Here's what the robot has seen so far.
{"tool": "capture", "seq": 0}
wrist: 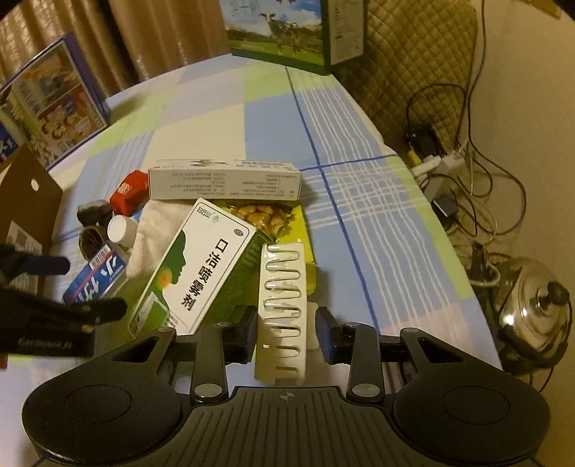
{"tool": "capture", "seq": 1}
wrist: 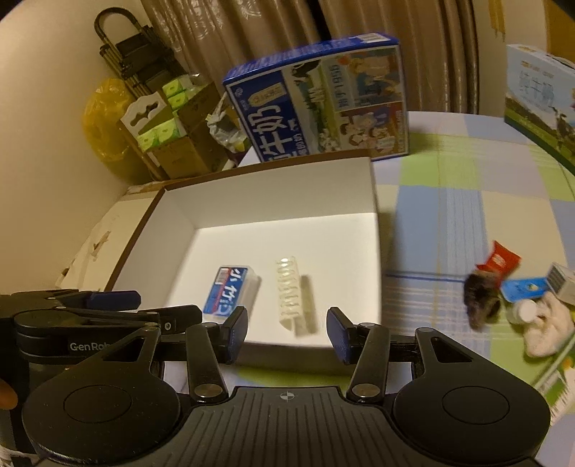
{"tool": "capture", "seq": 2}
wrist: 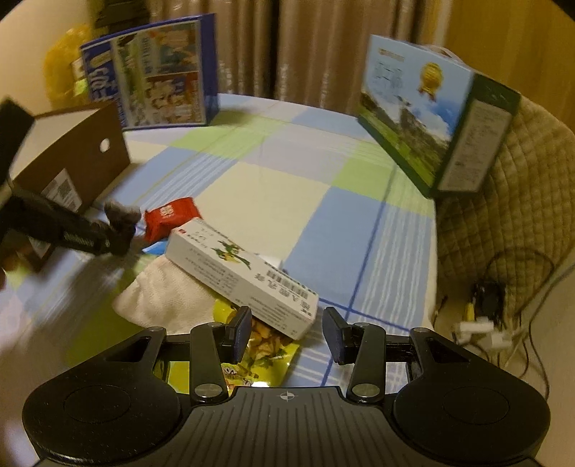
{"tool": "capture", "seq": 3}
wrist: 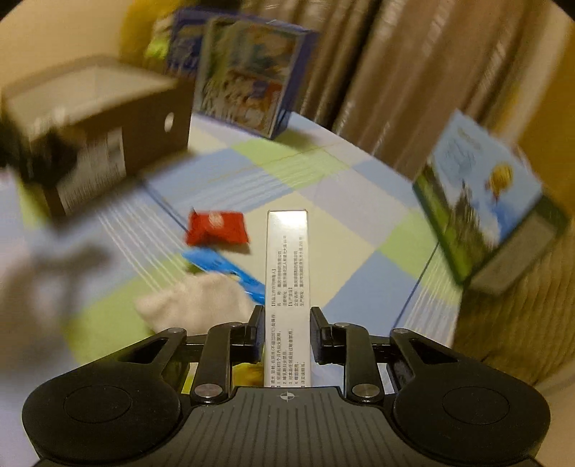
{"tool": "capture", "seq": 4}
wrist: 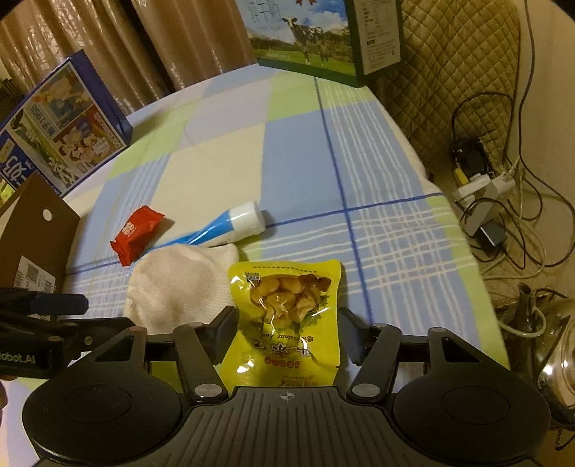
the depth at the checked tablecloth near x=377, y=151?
25.3cm

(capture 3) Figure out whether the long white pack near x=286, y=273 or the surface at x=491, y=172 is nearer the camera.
the long white pack near x=286, y=273

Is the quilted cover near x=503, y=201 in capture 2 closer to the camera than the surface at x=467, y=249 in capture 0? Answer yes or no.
yes

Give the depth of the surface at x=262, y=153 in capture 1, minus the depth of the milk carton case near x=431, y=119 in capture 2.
15.8cm

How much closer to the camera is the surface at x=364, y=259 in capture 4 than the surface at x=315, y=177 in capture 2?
17.8cm

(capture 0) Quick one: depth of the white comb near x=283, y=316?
13.1cm

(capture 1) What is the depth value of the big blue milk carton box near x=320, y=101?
37.7cm

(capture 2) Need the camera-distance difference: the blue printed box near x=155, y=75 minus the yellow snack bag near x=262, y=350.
18.1cm

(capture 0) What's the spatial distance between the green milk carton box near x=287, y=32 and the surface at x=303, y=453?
50.9cm

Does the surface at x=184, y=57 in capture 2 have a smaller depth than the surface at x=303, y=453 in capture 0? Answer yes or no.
no

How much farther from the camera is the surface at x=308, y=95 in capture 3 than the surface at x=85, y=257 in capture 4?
116.2cm

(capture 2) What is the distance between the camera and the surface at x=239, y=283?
19.4cm

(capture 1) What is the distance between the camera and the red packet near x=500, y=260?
25.7cm

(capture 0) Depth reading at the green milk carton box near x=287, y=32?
34.8cm

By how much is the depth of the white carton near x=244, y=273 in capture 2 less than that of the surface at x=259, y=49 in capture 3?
16.9cm

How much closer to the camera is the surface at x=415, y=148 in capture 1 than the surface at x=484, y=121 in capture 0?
7.3cm

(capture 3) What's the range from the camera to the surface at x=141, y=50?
110.5cm

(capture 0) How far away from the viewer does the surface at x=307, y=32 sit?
32.4cm

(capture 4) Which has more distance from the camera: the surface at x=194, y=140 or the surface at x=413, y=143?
the surface at x=413, y=143

